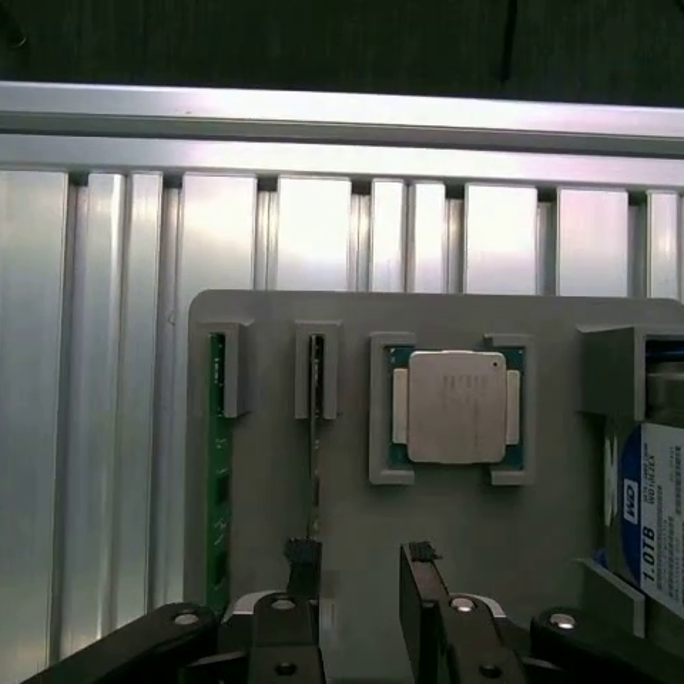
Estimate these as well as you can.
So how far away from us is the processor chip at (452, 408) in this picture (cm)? 21.4 centimeters
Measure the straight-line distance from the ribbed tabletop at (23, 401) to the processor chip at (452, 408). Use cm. 17.2 centimeters
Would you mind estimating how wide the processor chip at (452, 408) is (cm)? 3.7 centimeters
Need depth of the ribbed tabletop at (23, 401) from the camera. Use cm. 22.7 centimeters
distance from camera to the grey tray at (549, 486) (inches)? 9.0 inches
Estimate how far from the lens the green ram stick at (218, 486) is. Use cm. 21.0 centimeters
